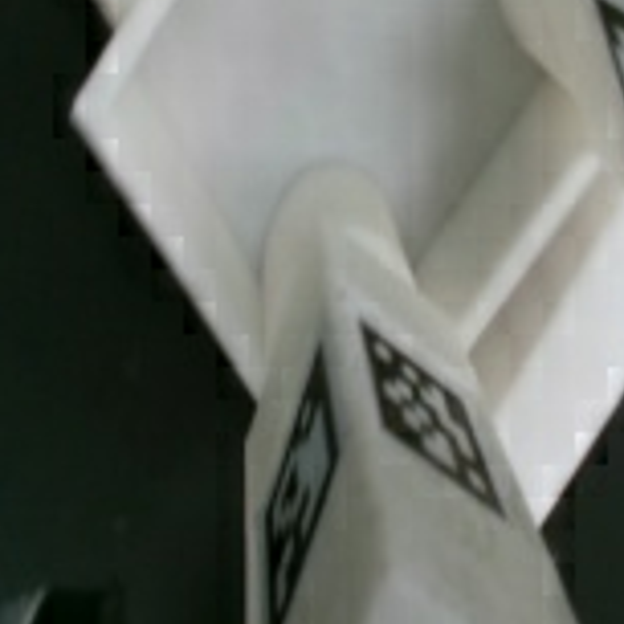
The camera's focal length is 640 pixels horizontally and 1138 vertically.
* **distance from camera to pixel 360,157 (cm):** 15
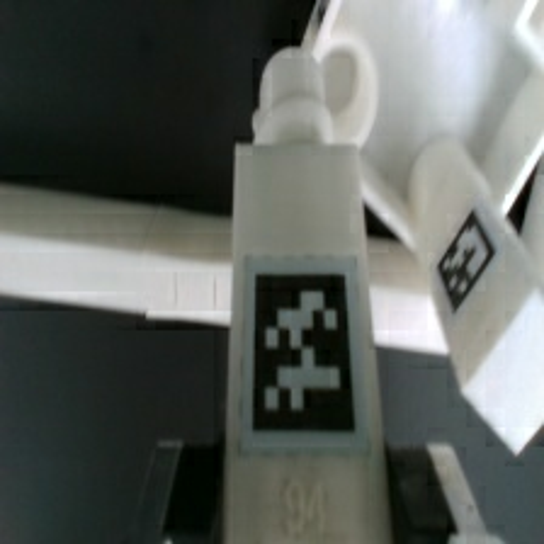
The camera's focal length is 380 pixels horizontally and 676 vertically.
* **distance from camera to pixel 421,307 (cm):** 19
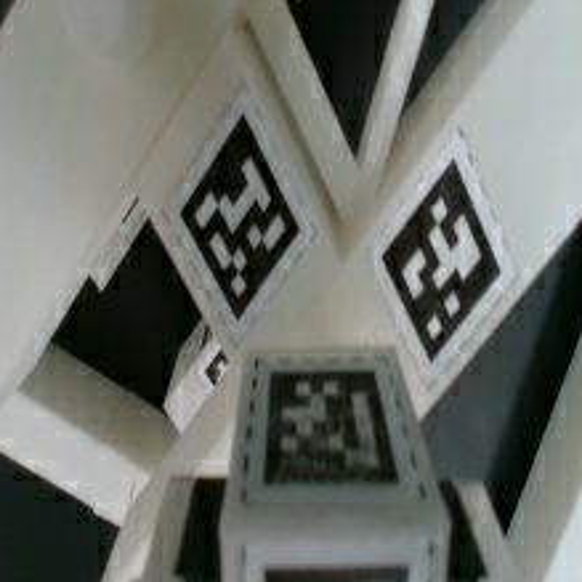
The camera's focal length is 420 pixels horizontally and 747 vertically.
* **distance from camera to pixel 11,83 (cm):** 9
